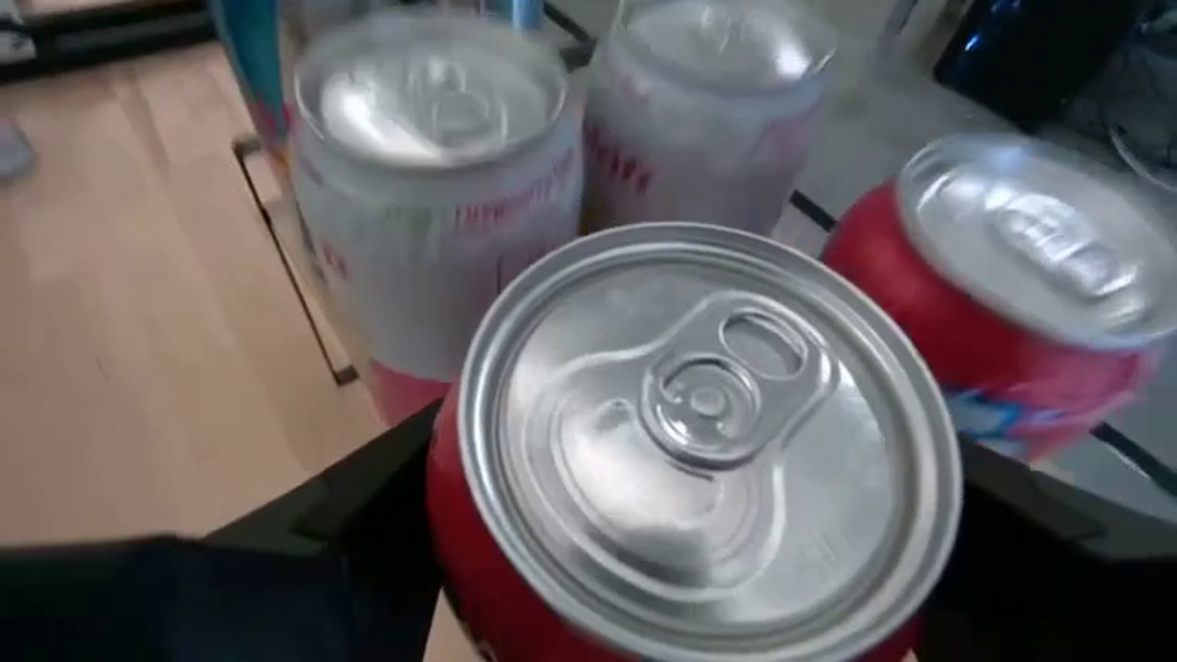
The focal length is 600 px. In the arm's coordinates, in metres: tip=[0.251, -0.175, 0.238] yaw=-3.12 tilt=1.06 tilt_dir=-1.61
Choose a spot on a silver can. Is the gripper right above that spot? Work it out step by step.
Silver can: at (708, 65)
Going straight down, the gripper lands at: (646, 438)
Offset right in the picture ≈ 0.016 m
Offset up in the picture ≈ 0.089 m
Picture right, in the arm's axes = (cos(yaw), sin(yaw)) = (cos(-3.12), sin(-3.12)) = (-1.000, -0.022)
Picture up, in the arm's axes = (-sin(yaw), cos(yaw)) = (0.022, -1.000)
Move = offset right × picture right + offset up × picture up = 0.016 × (-1.000, -0.022) + 0.089 × (0.022, -1.000) = (-0.014, -0.089) m
Target = tip + move = (0.251, -0.175) + (-0.014, -0.089) = (0.237, -0.264) m
Distance to move = √((-0.014)² + (-0.089)²) = 0.090 m
Lined up (within 0.02 m)? 0.090 ≥ 0.02, so no
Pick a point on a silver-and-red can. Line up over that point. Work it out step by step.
Silver-and-red can: at (438, 168)
Going straight down, the gripper lands at: (646, 438)
Offset right in the picture ≈ -0.042 m
Offset up in the picture ≈ 0.041 m
Picture right, in the arm's axes = (cos(yaw), sin(yaw)) = (cos(-3.12), sin(-3.12)) = (-1.000, -0.022)
Picture up, in the arm's axes = (-sin(yaw), cos(yaw)) = (0.022, -1.000)
Move = offset right × picture right + offset up × picture up = -0.042 × (-1.000, -0.022) + 0.041 × (0.022, -1.000) = (0.043, -0.040) m
Target = tip + move = (0.251, -0.175) + (0.043, -0.040) = (0.294, -0.215) m
Distance to move = √(0.043² + (-0.040)²) = 0.059 m
Lined up before moving (within 0.02 m)? 0.059 ≥ 0.02, so no
